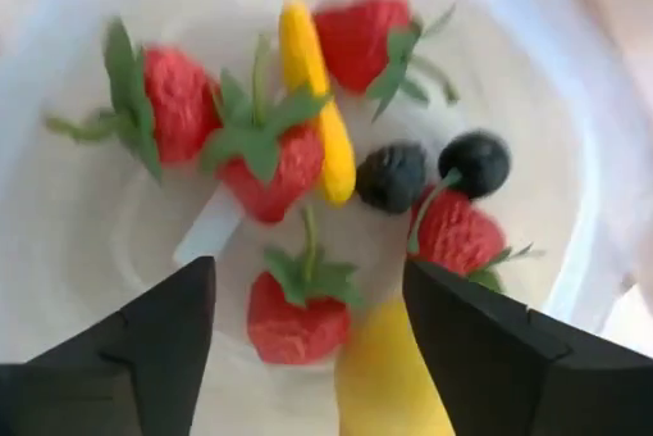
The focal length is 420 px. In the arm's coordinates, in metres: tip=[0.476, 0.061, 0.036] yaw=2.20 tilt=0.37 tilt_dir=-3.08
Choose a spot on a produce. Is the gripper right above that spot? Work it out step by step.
Produce: at (291, 318)
Where the gripper would land: (297, 255)
Error right in the image ≈ -0.005 m
Error up in the image ≈ -0.016 m
Image right, in the arm's axes = (cos(yaw), sin(yaw)) = (cos(2.20), sin(2.20)) = (-0.589, 0.808)
Image up, in the arm's axes = (-sin(yaw), cos(yaw)) = (-0.808, -0.589)
Move = error right · image right + error up · image up = -0.005 · (-0.589, 0.808) + (-0.016) · (-0.808, -0.589) = (0.016, 0.005) m
New position = tip + move = (0.476, 0.061) + (0.016, 0.005) = (0.492, 0.066) m
Length of the move = √(0.016² + 0.005²) = 0.017 m
Lined up (within 0.02 m)? 0.017 < 0.02, so yes
